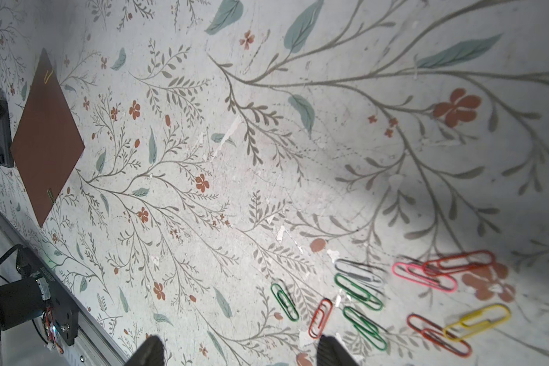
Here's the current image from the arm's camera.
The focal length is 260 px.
The yellow paperclip at pixel (486, 324) lies at roughly 0.12 m from the camera.
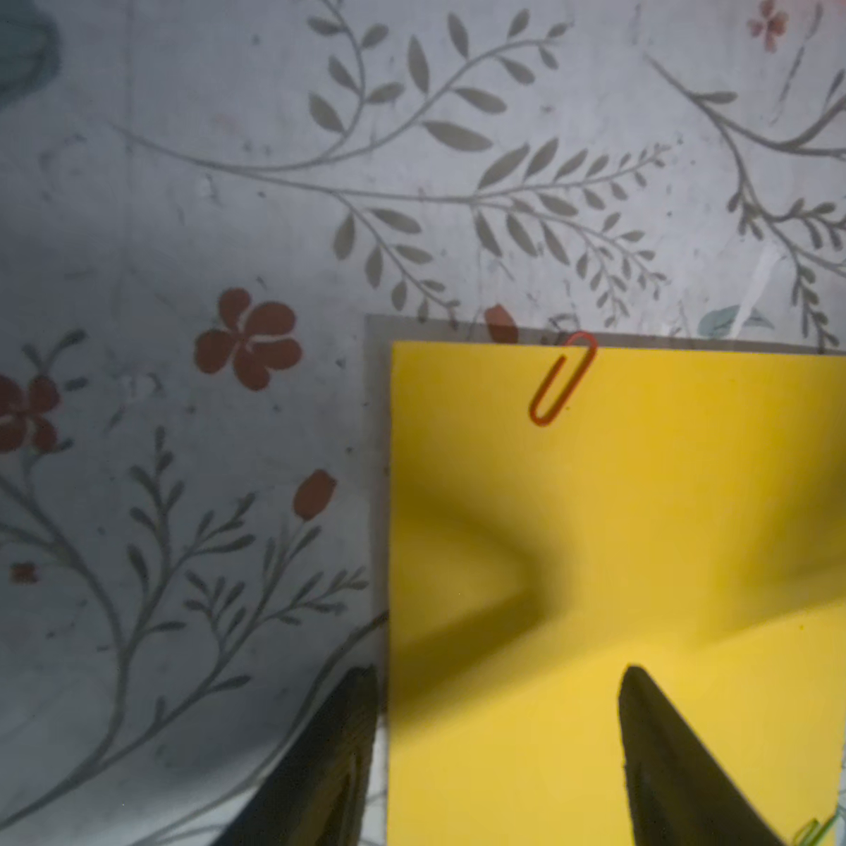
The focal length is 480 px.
The orange paperclip at pixel (542, 421) lies at roughly 0.11 m from the camera.
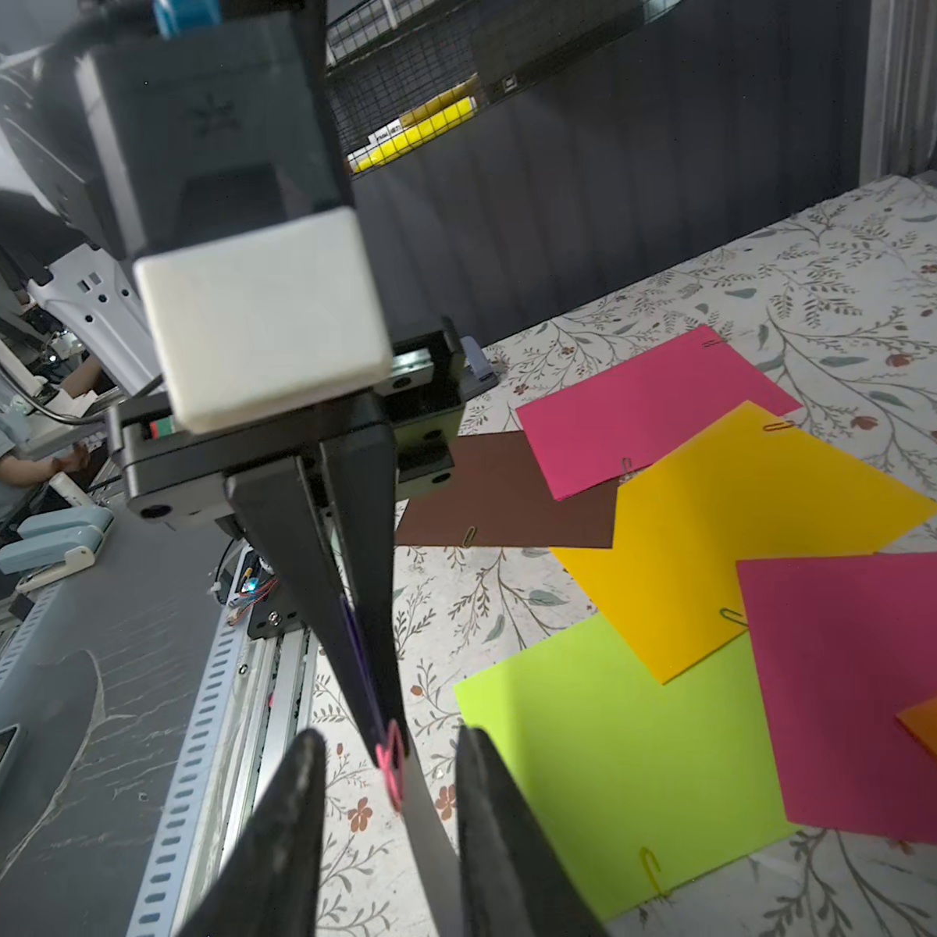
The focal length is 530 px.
The pink paperclip at pixel (389, 753) lies at roughly 0.13 m from the camera.
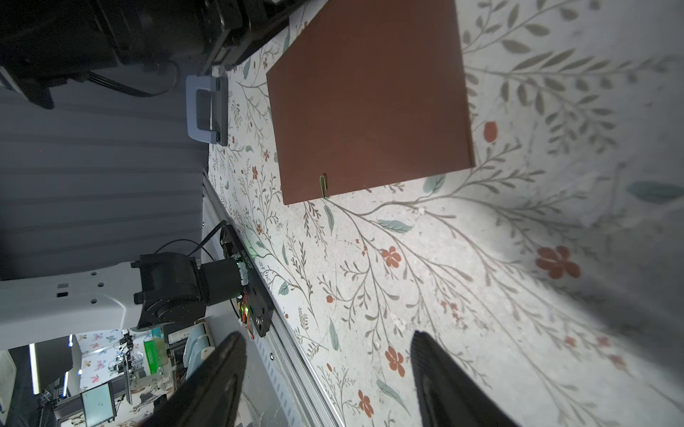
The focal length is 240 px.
The green paperclip at pixel (324, 178) lies at roughly 0.22 m from the camera.
